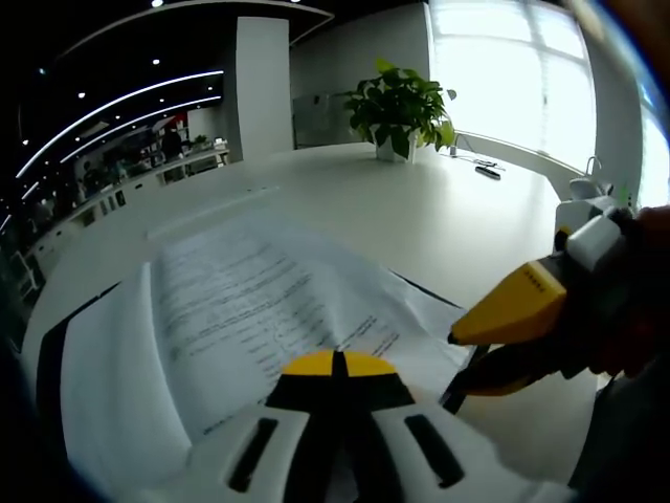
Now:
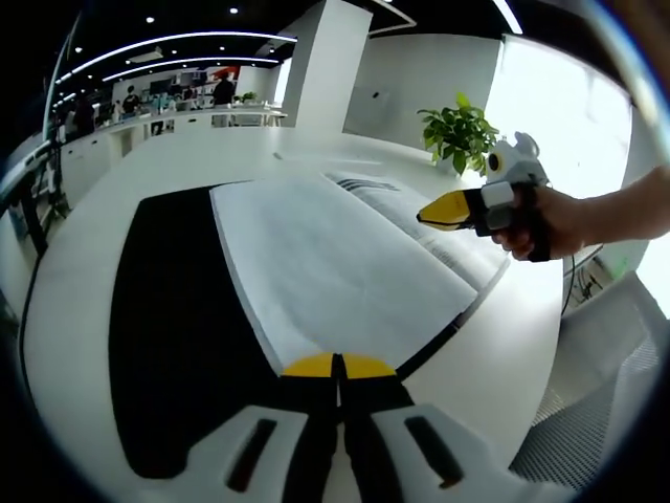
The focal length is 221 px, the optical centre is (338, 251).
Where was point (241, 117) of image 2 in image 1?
[195, 164]
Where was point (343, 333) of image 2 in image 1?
out of view
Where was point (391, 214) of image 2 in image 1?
[173, 335]
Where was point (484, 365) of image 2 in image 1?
out of view
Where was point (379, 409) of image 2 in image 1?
on the gripper
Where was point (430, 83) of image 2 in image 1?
[367, 70]
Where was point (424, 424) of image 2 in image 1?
on the gripper
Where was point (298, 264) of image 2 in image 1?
out of view
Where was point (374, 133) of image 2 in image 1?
[327, 139]
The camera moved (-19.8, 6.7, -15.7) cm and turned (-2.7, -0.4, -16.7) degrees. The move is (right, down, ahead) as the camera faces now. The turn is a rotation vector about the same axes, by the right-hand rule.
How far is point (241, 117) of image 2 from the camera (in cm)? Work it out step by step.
In image 1: (195, 164)
Lens distortion: too large to triangulate
Estimated depth ≈ 326.7 cm
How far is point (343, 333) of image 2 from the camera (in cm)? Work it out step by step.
In image 1: out of view, so can't triangulate
Estimated depth ≈ 13.7 cm
